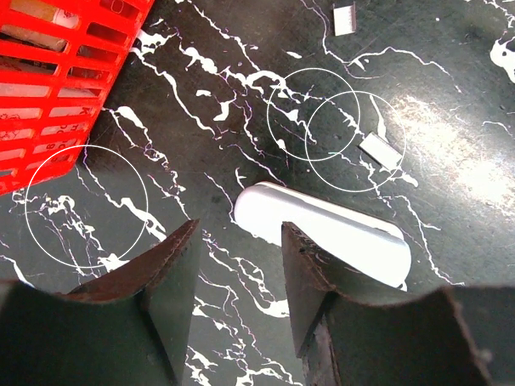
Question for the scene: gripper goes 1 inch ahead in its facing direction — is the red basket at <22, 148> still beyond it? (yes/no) Yes
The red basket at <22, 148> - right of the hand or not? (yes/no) No
